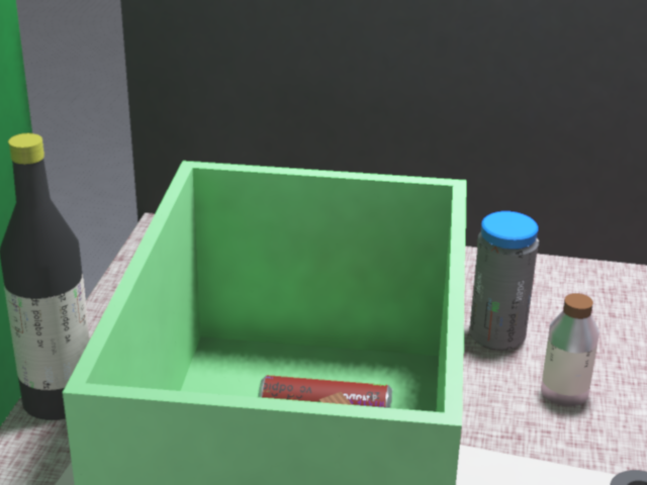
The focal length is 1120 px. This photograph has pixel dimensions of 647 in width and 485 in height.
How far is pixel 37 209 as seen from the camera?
106.5 centimetres

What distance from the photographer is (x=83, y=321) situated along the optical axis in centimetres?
113.6

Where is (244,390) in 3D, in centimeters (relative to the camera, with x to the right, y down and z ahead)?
(-8.5, 15.9, 120.1)

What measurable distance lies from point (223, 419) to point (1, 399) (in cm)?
78.7

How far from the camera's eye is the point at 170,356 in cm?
113.8

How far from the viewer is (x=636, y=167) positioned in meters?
1.384

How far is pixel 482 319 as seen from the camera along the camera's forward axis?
126.4 cm

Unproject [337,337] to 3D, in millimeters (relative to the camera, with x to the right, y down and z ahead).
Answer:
(15, 108, 1264)

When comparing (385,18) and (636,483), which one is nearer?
(636,483)

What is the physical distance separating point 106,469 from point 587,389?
0.552 meters

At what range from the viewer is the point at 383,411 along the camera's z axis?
831 mm

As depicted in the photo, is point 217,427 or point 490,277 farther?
point 490,277

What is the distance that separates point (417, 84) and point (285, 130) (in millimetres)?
185

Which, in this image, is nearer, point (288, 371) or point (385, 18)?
point (288, 371)

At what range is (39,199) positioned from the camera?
1.062 metres

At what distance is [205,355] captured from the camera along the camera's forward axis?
4.120ft

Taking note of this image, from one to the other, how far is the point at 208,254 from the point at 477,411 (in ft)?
1.108
